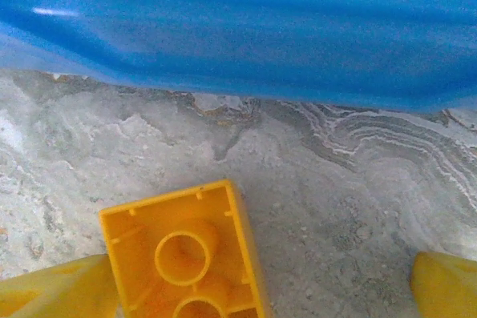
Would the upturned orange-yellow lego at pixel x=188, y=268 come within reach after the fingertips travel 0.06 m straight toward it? yes
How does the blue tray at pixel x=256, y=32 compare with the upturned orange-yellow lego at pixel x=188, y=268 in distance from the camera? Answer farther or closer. closer
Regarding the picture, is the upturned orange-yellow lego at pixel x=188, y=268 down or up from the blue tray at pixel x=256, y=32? down
